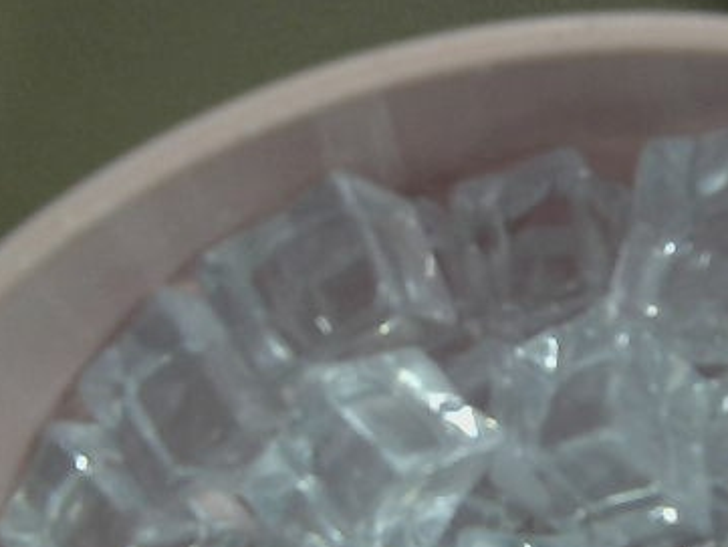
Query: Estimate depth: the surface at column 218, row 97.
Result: Approximately 18.8cm.
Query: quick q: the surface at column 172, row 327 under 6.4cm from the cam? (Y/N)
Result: N.
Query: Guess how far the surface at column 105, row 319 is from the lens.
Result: Approximately 12.5cm.
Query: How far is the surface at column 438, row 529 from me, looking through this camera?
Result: Approximately 12.9cm.
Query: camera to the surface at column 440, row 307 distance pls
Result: Approximately 12.8cm.
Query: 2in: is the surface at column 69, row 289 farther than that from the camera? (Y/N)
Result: Y.
